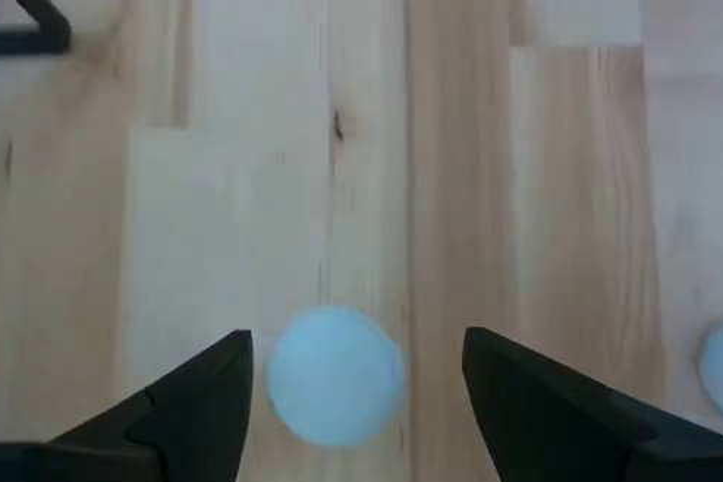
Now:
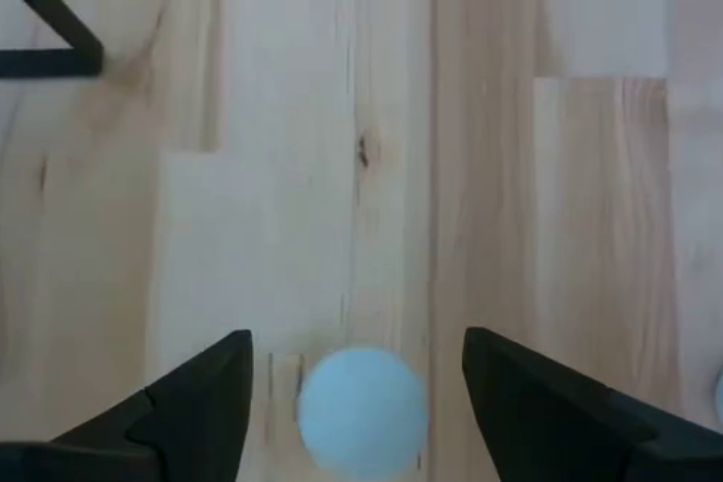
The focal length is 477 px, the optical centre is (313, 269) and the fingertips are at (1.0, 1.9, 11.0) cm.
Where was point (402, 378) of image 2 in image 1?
[379, 347]
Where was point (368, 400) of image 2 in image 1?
[342, 366]
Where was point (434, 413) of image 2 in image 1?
[417, 394]
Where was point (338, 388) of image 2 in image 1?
[310, 360]
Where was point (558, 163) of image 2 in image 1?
[535, 133]
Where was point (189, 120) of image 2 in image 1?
[160, 97]
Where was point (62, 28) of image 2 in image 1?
[26, 3]
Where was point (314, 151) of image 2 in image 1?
[288, 127]
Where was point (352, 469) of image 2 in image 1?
[328, 439]
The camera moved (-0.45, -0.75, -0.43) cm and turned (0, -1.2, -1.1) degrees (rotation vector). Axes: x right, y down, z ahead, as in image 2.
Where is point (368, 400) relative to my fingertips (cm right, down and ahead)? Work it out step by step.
Same point in image 1: (342, 366)
Lens distortion: small
Corrected for the turn = (342, 366) rotated by (0, 1.2, 1.1) degrees = (350, 367)
Disparity in y = 367 - 400 = -33 px
Pixels from centre = 367 - 269 = 98 px
Depth = (focal length * move down - pixels from centre * move ahead) / disparity = (477 * (-0.75) - 98 * (-0.43)) / (-33) = (-357.75 - (-42.14)) / (-33) = -315.61 / (-33) = 9.6 cm
Right of the camera = (x - centre x) * depth / focal length = (368 - 313) * 9.6 / 477 = 1.1 cm
Down from the camera = (y - centre y) * depth / focal length = (400 - 269) * 9.6 / 477 = 2.6 cm
From the fingertips = (right, down, depth) - fingertips = (1.1, 2.6, 9.6) - (1.0, 1.9, 11.0) = (0.1, 0.7, -1.4) cm
Between the fingers? yes
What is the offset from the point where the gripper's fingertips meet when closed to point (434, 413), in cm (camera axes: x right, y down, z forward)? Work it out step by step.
Same point in image 1: (417, 394)
Lens distortion: small, but the point shifts too little to triangulate reliably
Depth: about 15.4 cm
Right of the camera = (x - centre x) * depth / focal length = (434 - 313) * 15.4 / 477 = 3.9 cm
Down from the camera = (y - centre y) * depth / focal length = (413 - 269) * 15.4 / 477 = 4.6 cm
From the fingertips = (right, down, depth) - fingertips = (3.9, 4.6, 15.4) - (1.0, 1.9, 11.0) = (2.9, 2.7, 4.4) cm
Between the fingers? no
